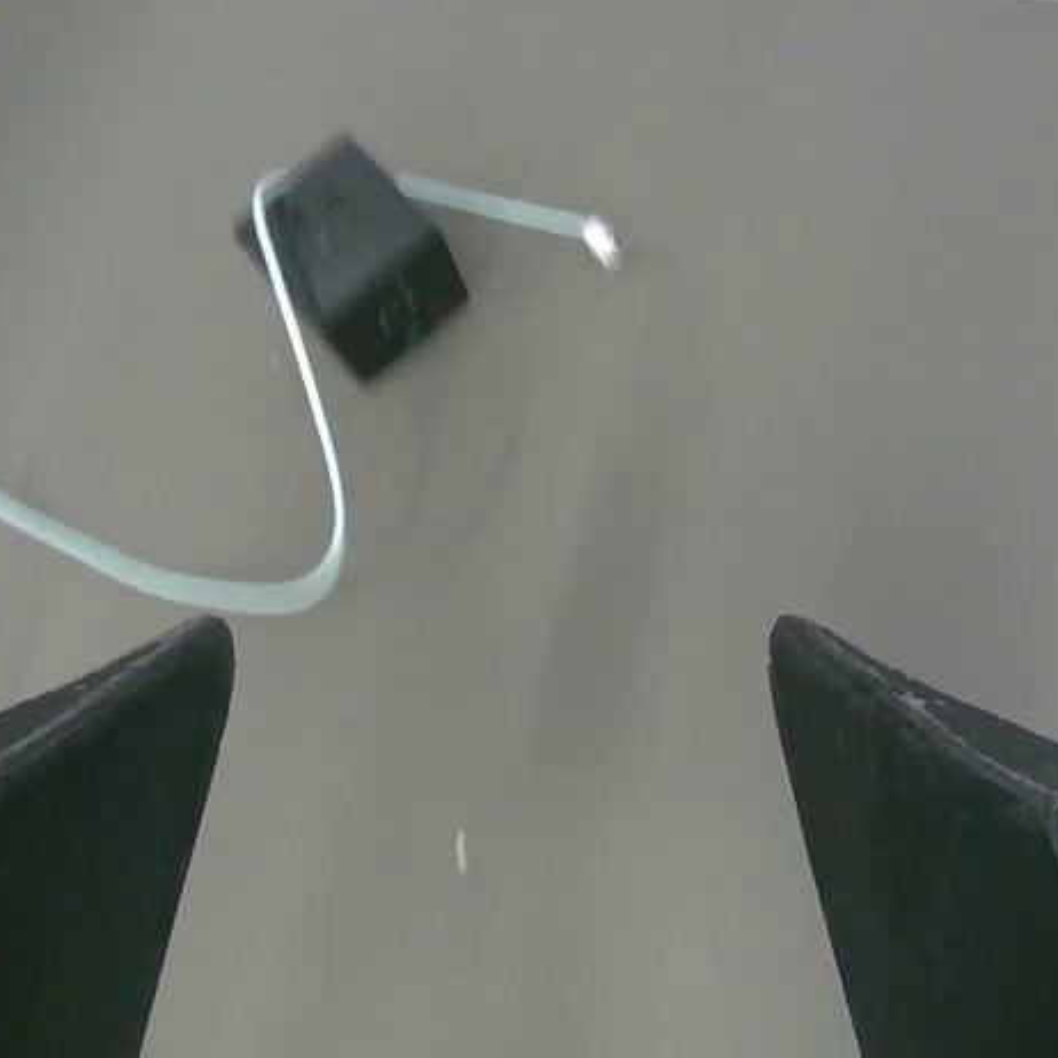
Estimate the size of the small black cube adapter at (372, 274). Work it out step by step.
True span ~ 7.7 cm
Edge pixels: (289, 182), (427, 335)
Apparent span = sqrt((427 - 289)**2 + (335 - 182)**2) = 206 px
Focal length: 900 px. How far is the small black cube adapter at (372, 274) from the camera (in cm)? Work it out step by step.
Distance = focal length * true span / apparent span = 900 * 7.7 / 206 = 33.6 cm
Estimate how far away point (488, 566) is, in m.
0.35
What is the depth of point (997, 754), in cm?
9.0
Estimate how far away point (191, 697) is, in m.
0.13
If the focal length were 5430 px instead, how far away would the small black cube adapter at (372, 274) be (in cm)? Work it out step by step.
Distance = focal length * true span / apparent span = 5430 * 7.7 / 206 = 203.0 cm
